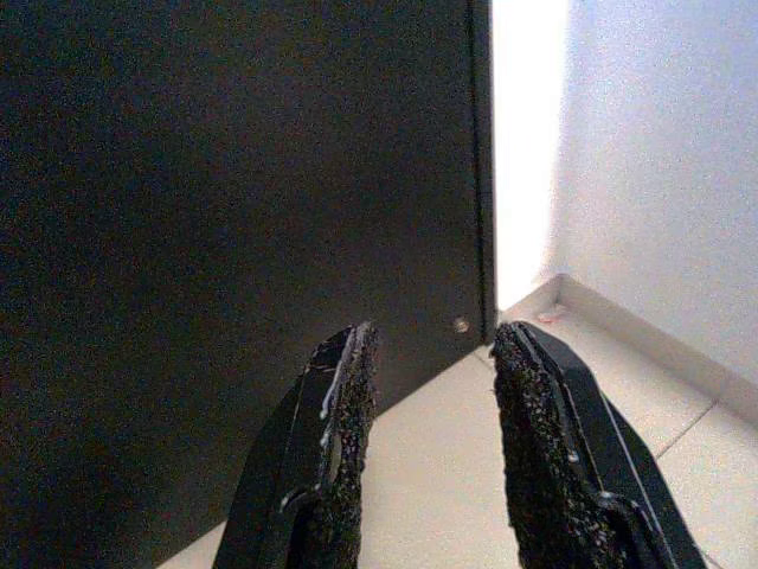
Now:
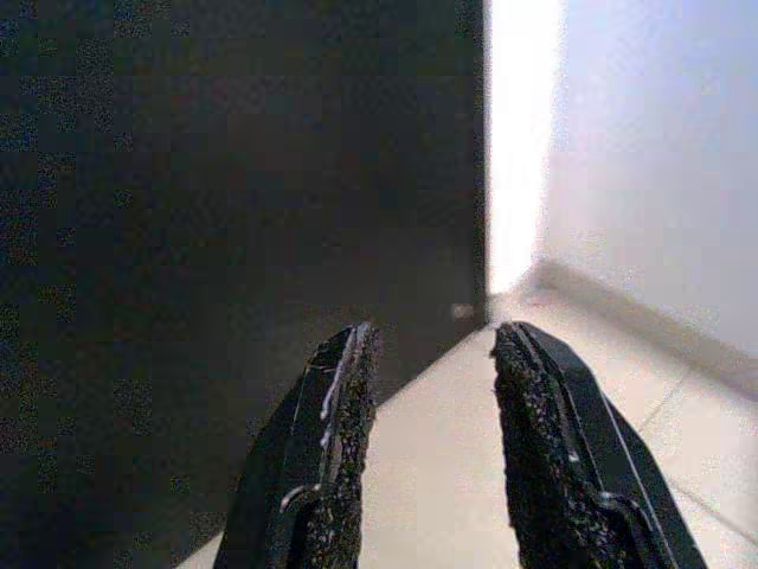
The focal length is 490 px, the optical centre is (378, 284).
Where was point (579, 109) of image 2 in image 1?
[590, 116]
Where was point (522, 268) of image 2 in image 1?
[532, 282]
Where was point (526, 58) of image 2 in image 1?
[529, 63]
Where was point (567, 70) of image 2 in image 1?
[577, 75]
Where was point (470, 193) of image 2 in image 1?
[468, 204]
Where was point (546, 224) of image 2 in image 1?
[560, 237]
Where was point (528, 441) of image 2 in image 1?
on the gripper
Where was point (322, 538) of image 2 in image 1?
on the gripper
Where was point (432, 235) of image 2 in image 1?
[426, 246]
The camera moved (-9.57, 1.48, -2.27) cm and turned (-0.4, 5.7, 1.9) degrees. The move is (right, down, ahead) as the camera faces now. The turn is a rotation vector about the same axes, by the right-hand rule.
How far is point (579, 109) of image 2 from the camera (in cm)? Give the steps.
In image 1: (590, 116)
Lens distortion: small
Corrected for the turn = (590, 116) rotated by (0.4, -5.7, -1.9) degrees = (529, 112)
Shift in x = 529 - 579 = -50 px
Pixels from centre = 529 - 378 = 151 px
Depth = (focal length * move right - pixels from centre * move ahead) / shift = (490 * (-9.57) - 151 * (-2.27)) / (-50) = (-4689.3 - (-342.77)) / (-50) = -4346.53 / (-50) = 86.9 cm
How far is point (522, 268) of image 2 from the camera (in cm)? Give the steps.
In image 1: (532, 282)
Lens distortion: small
Corrected for the turn = (532, 282) rotated by (0.4, -5.7, -1.9) degrees = (480, 274)
Shift in x = 480 - 522 = -42 px
Pixels from centre = 480 - 378 = 102 px
Depth = (focal length * move right - pixels from centre * move ahead) / shift = (490 * (-9.57) - 102 * (-2.27)) / (-42) = (-4689.3 - (-231.54)) / (-42) = -4457.76 / (-42) = 106.1 cm
